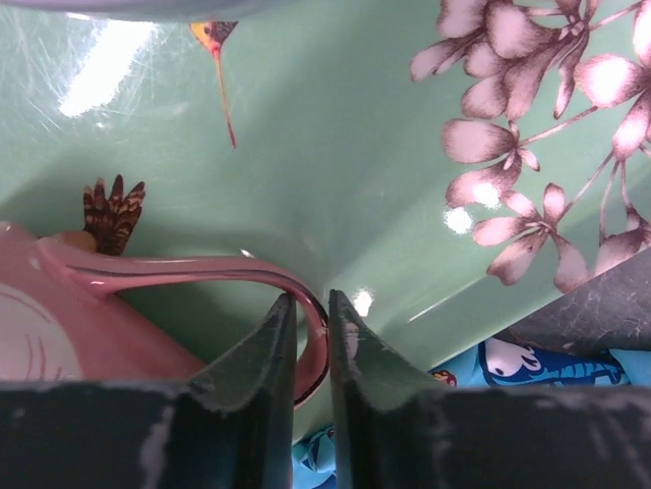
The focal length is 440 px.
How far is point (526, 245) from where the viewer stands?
162 millimetres

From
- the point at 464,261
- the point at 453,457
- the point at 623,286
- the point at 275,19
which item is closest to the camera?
the point at 453,457

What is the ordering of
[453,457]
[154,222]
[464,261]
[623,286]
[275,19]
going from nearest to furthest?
1. [453,457]
2. [275,19]
3. [154,222]
4. [464,261]
5. [623,286]

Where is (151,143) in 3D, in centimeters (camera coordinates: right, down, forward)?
(-5.1, -3.0, 12.7)

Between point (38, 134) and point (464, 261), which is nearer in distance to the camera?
point (38, 134)

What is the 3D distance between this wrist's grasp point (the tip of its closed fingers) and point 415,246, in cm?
4.2

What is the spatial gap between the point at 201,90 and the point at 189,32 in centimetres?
1.5

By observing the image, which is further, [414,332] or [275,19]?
[414,332]

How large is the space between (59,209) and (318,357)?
9.6 cm

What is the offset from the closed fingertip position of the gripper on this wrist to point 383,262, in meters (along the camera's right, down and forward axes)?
(0.026, -0.013, 0.009)

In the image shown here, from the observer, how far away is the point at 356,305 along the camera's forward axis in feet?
0.549

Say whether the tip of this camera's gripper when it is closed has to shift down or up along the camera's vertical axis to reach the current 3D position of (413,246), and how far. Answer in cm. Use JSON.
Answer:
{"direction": "up", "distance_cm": 1.9}

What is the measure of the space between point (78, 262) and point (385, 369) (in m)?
0.086

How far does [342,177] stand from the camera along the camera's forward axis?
140mm

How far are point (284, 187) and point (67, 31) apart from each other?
0.071m

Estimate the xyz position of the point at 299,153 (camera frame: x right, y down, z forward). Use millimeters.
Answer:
(-8, -28, 134)

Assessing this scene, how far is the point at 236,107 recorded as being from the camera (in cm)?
12.5

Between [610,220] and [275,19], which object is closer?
[275,19]

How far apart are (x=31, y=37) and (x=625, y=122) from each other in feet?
0.572

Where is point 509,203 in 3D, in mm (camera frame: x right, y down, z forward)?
(63, -14, 151)

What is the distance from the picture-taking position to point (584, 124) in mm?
140

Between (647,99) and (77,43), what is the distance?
6.56 inches

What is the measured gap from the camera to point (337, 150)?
135 millimetres

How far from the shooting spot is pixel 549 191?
0.151 metres

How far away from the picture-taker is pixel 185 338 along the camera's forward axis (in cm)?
16.2

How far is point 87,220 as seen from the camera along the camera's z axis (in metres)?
0.137

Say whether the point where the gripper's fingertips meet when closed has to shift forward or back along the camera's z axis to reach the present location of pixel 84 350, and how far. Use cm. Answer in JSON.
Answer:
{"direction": "back", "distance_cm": 4.2}
